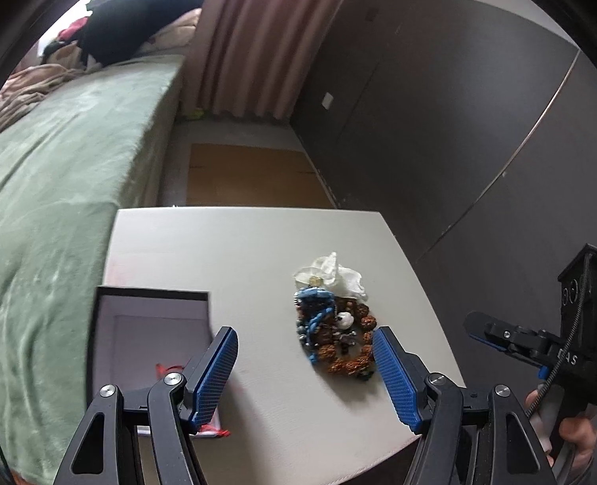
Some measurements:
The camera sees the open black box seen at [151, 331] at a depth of 19.1 cm.
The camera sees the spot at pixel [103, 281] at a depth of 20.2 cm.
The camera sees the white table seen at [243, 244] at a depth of 30.0 cm.
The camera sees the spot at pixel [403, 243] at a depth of 81.1 cm.
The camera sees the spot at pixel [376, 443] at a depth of 18.1 cm.
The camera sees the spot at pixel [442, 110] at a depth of 61.6 cm.
